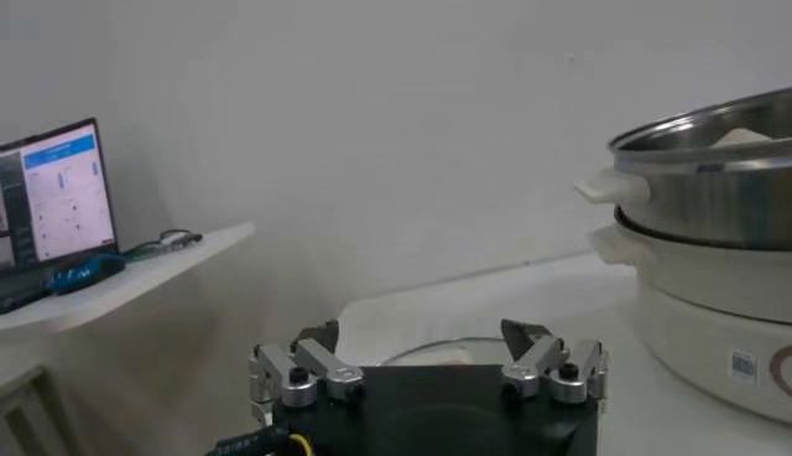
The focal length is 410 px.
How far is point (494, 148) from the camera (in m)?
0.699
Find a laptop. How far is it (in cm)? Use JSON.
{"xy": [56, 211], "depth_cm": 75.1}
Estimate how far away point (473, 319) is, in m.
0.596
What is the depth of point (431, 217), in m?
0.746
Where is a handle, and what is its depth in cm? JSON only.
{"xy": [616, 187], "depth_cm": 34.3}
